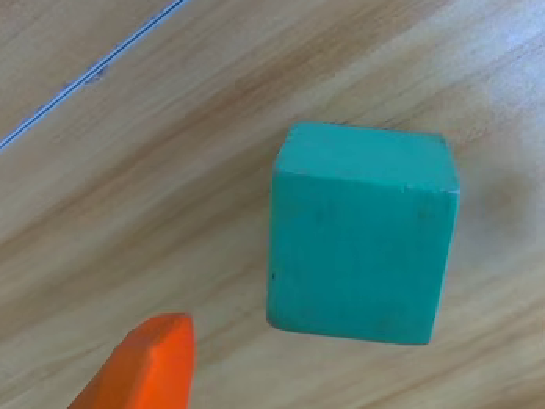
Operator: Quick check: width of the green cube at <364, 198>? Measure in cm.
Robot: ~3.9cm
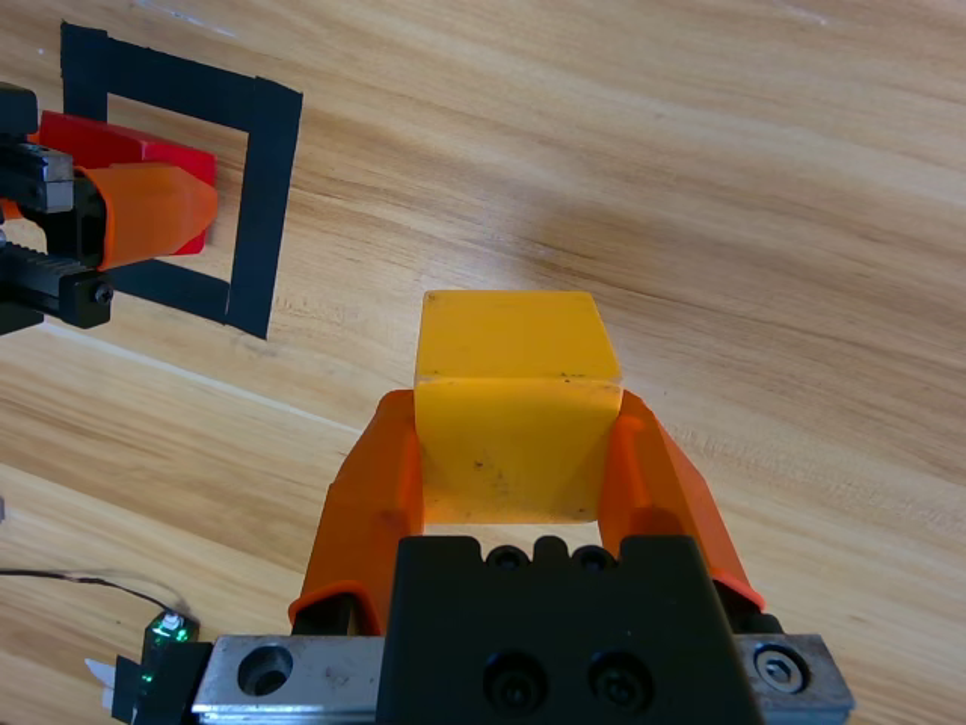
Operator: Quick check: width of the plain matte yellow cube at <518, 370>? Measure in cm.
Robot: ~4.1cm
